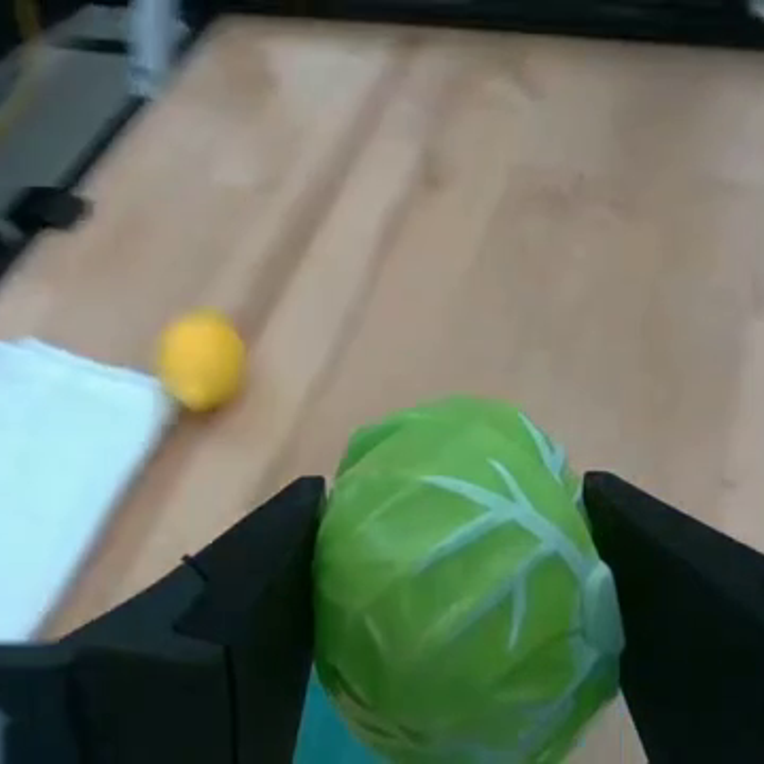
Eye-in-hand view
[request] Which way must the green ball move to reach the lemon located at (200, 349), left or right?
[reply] left
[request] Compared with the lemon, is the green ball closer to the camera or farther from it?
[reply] closer
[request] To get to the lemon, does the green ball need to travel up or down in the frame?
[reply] up
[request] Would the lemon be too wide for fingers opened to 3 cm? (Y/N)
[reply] Y
